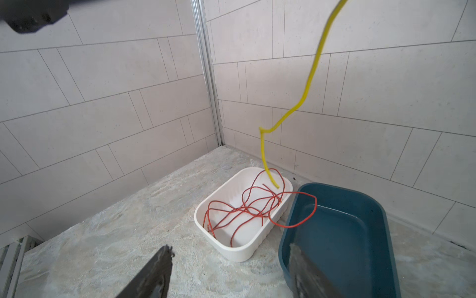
1. Versus the blue tub at pixel column 342, row 237, is the white tray at pixel column 233, row 191 further right or further left in the image? Return JSON.
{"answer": "left"}
2. Does the blue tub at pixel column 342, row 237 need to move down or up in the image so that it reaches the white tray at pixel column 233, row 191? Return JSON.
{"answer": "up"}
3. Hey, if I nudge the gripper 10 cm forward, are the fingertips going to end up short of the blue tub at pixel column 342, row 237? Return JSON.
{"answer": true}
